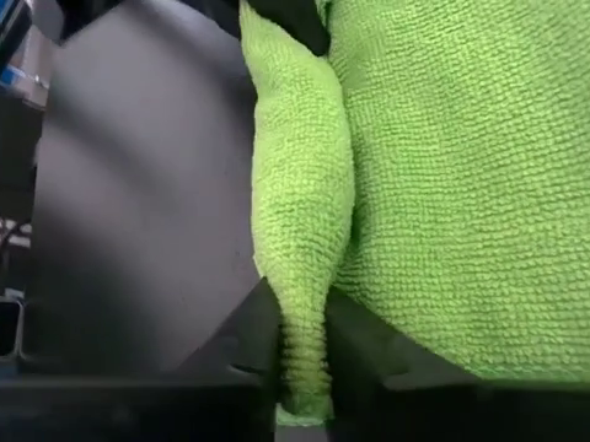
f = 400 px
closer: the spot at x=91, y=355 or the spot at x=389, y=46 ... spot at x=389, y=46
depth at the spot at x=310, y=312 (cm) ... 8.8
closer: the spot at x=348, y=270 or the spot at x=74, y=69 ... spot at x=348, y=270
